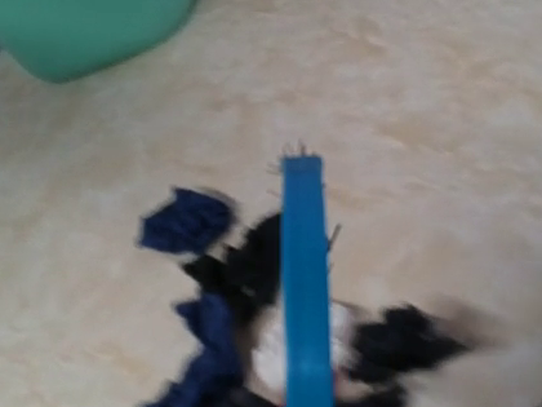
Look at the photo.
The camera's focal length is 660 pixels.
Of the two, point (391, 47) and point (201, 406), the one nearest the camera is point (201, 406).
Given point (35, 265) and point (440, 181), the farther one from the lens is point (35, 265).
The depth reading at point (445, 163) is 13.4 inches.
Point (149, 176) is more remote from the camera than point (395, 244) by 4.8 inches.
